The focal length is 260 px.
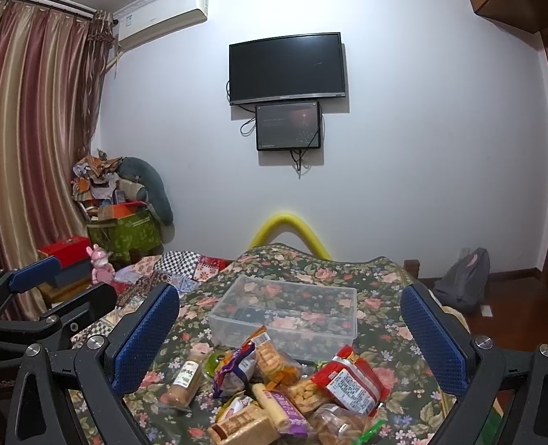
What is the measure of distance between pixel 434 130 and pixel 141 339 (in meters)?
1.734

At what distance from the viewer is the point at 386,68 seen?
4.273 feet

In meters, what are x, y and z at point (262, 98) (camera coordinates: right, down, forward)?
(-0.076, -0.753, 1.466)

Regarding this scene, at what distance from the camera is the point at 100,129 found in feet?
6.248

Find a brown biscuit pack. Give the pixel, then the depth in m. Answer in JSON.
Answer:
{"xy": [185, 382], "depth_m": 0.332}

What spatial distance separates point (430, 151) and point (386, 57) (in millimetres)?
663

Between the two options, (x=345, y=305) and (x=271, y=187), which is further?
(x=271, y=187)

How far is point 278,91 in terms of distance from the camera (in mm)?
1433

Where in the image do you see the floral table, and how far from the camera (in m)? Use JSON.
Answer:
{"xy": [386, 276], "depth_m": 0.723}

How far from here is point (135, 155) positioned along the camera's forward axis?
186.3 cm

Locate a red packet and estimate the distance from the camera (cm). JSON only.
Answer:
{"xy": [350, 382], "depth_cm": 29.9}

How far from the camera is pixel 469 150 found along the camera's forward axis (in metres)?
1.292

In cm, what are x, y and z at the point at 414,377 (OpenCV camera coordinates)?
(22.6, 26.0, 33.2)

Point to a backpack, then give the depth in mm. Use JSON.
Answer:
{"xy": [467, 276], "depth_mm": 1197}

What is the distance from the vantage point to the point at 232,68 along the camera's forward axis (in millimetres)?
1455

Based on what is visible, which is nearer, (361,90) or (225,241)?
(361,90)

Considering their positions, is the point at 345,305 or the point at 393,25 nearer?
the point at 345,305

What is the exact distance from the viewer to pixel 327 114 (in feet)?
4.836

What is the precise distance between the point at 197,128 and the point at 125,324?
1816 mm

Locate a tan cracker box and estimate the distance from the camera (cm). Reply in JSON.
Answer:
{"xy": [244, 431], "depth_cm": 22.2}

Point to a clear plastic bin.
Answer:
[289,314]

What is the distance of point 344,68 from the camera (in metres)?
1.362

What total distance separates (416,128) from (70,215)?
7.980 feet
